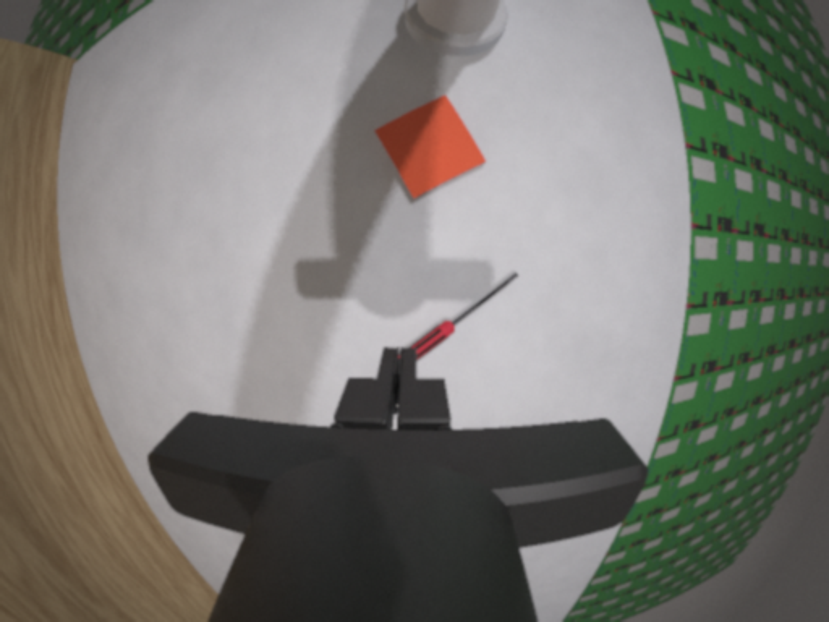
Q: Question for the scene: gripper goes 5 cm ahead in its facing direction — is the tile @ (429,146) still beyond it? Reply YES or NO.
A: YES.
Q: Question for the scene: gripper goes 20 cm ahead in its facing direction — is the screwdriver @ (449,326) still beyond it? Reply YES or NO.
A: NO.
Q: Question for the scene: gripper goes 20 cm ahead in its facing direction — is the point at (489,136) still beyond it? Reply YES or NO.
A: NO.
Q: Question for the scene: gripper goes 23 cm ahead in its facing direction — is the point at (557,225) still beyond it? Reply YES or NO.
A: NO.
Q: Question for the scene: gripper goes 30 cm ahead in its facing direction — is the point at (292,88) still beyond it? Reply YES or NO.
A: NO.
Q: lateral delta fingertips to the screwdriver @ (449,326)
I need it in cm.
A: 3.5 cm right or so.
